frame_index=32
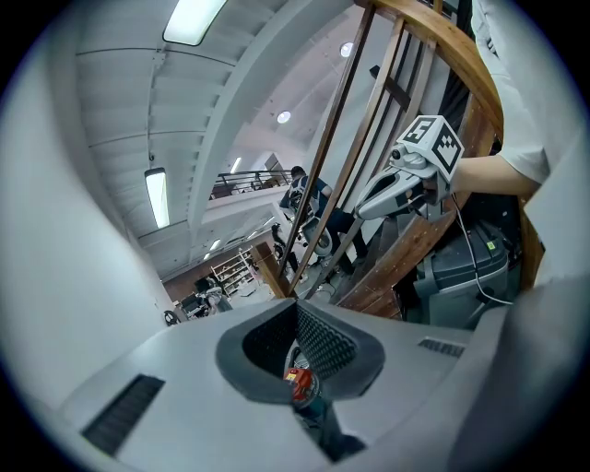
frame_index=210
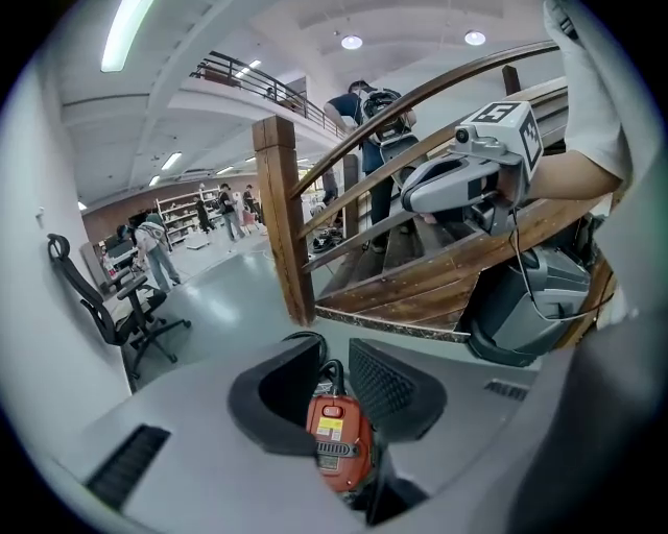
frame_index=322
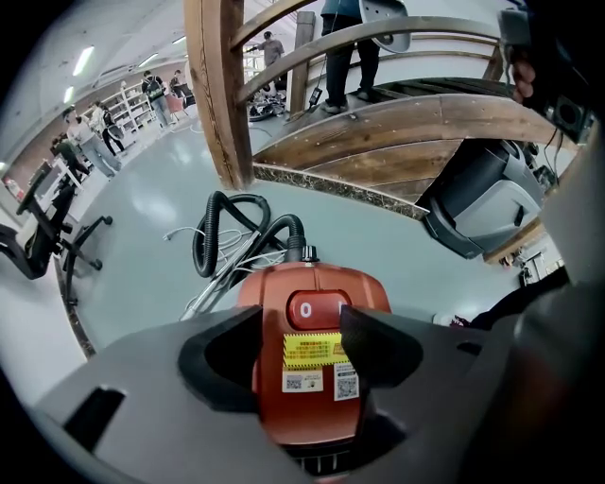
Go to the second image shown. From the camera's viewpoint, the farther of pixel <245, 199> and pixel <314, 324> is pixel <245, 199>.
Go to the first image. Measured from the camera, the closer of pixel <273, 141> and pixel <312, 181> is pixel <312, 181>.
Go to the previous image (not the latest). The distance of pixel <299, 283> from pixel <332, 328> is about 46 centimeters.
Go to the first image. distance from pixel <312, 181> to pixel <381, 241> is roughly 86 centimeters
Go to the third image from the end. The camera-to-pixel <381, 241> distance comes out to 115 centimeters.
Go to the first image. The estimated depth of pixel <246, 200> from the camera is 365 centimeters.
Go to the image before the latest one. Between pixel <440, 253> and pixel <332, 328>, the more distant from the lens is pixel <332, 328>.
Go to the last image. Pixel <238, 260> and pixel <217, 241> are 19 centimeters apart.
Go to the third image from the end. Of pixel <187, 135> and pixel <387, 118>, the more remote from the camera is pixel <387, 118>.
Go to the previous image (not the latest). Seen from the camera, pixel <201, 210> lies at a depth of 445 centimeters.
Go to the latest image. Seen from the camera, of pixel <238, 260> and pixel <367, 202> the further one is pixel <367, 202>.
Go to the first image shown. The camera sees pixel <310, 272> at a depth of 375 centimeters.
